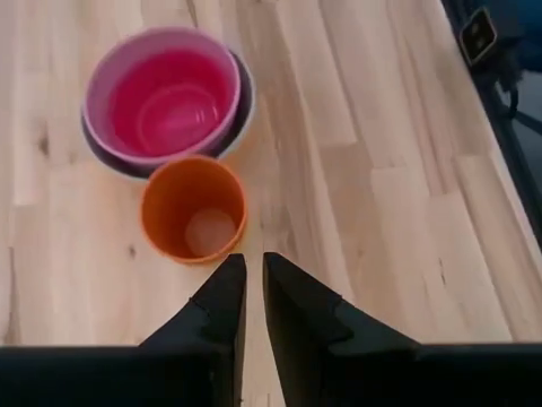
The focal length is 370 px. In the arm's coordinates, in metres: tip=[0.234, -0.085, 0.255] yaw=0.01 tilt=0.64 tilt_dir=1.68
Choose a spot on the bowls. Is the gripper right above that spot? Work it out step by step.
Bowls: pixel (165, 102)
Spot straight below the gripper: (254, 301)
Error right in the image ~ -0.092 m
Error up in the image ~ 0.212 m
Image right, in the arm's axes = (cos(yaw), sin(yaw)) = (cos(0.01), sin(0.01)) = (1.000, 0.010)
Image up, in the arm's axes = (-sin(yaw), cos(yaw)) = (-0.010, 1.000)
Move = error right * image right + error up * image up = -0.092 * (1.000, 0.010) + 0.212 * (-0.010, 1.000) = (-0.094, 0.211) m
New position = tip + move = (0.234, -0.085) + (-0.094, 0.211) = (0.140, 0.126) m
Distance to move = sqrt((-0.094)**2 + 0.211**2) = 0.231 m
Lined up (within 0.02 m)? 0.231 >= 0.02, so no
